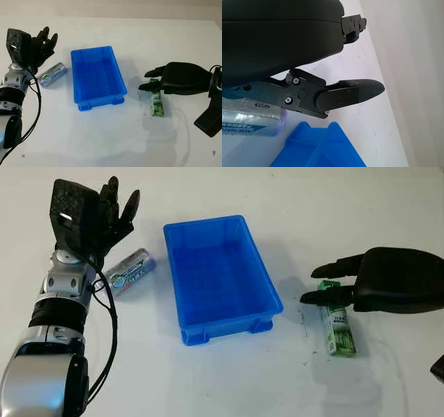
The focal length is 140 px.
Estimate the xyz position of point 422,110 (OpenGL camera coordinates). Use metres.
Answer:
(0.317, -0.100, -0.474)

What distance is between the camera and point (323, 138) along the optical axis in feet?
0.498

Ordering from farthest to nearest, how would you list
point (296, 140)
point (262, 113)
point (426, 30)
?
point (426, 30) > point (296, 140) > point (262, 113)

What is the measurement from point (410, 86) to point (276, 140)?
45.2 centimetres

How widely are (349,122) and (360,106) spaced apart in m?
0.062

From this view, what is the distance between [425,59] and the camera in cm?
40.7

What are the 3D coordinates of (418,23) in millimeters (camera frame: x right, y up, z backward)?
(242, 167, -381)

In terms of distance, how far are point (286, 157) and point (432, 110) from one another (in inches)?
19.30

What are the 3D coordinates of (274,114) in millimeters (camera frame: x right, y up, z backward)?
(-56, -31, -130)

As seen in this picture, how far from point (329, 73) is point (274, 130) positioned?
0.515ft

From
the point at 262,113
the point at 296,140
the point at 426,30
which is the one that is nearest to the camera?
the point at 262,113

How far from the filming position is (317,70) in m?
0.242

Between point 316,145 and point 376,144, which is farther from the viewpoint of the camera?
point 376,144

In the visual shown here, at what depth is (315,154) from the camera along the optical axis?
0.450 ft

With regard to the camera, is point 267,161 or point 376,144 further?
point 376,144

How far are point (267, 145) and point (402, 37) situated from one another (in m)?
0.446

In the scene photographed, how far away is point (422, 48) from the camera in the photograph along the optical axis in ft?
1.312

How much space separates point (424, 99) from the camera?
0.456 metres

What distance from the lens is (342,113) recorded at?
11.13 inches

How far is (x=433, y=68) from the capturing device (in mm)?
406

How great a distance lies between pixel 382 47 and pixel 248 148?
0.455 metres

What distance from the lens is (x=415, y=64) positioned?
43.0 cm
